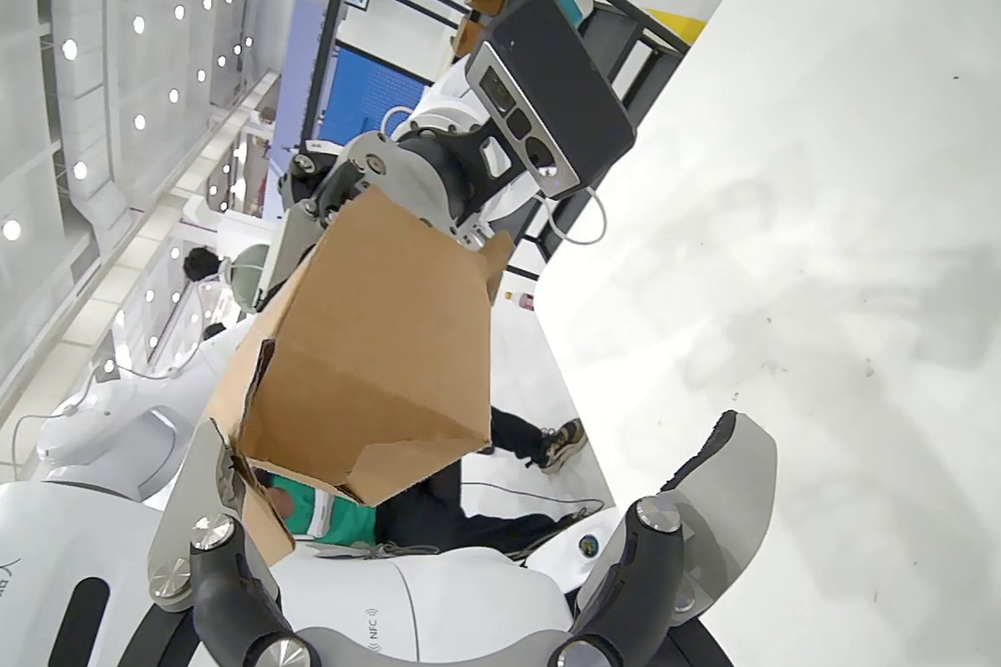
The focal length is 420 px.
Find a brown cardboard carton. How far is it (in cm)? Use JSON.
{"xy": [357, 385], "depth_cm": 13.0}
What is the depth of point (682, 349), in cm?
39.6
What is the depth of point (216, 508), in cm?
9.3
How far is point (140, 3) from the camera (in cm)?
352.6
